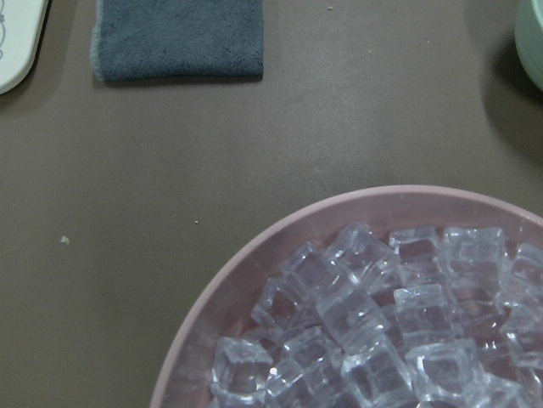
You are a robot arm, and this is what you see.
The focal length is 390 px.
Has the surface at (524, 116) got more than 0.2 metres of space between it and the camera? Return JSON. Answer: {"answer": true}
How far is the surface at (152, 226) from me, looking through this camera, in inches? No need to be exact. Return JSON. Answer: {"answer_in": 10}
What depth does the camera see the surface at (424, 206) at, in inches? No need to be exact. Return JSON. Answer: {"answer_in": 7}
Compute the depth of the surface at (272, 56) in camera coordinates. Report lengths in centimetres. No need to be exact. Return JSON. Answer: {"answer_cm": 30}
